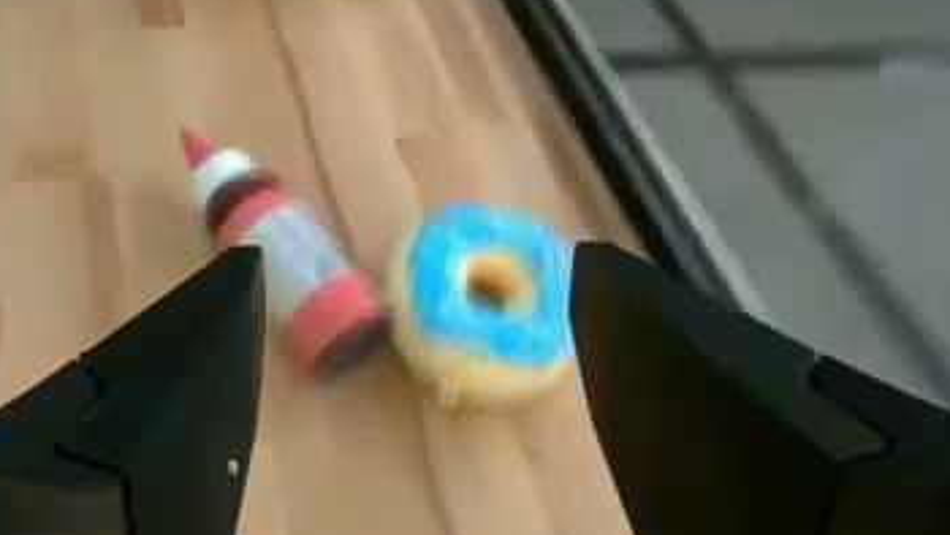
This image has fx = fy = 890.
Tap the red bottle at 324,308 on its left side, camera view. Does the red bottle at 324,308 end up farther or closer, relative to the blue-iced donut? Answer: Closer
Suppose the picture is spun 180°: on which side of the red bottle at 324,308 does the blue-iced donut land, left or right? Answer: Left
